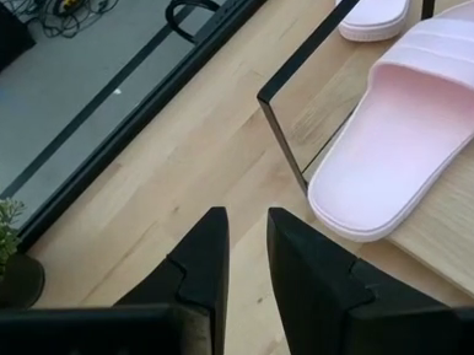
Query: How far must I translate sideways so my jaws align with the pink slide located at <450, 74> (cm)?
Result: Right: 16.8 centimeters.
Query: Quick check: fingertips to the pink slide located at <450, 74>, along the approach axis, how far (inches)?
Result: 7.8 inches.
